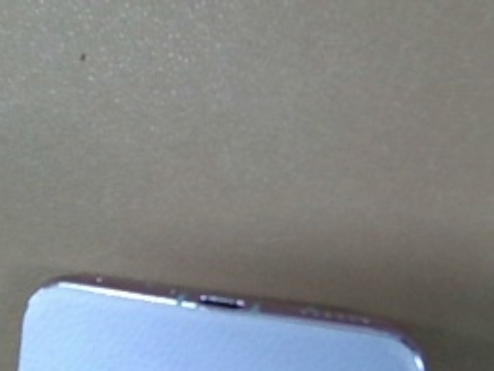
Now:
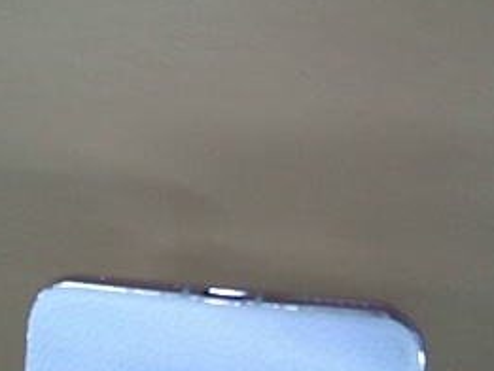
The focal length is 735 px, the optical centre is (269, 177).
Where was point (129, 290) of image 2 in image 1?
moved
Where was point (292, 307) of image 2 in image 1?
moved
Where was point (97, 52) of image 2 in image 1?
out of view
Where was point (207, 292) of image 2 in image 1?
moved
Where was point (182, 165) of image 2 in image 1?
out of view
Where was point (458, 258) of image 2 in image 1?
out of view
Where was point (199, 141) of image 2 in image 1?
out of view
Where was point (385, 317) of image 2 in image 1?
moved
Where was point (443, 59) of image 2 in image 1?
out of view
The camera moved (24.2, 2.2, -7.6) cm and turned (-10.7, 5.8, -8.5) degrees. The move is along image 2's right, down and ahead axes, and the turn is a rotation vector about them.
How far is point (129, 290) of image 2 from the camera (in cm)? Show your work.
In image 1: it moved, so can't triangulate
Depth by eye ≈ 13.5 cm
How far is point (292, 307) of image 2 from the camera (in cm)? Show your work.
In image 1: it moved, so can't triangulate
Depth by eye ≈ 13.2 cm
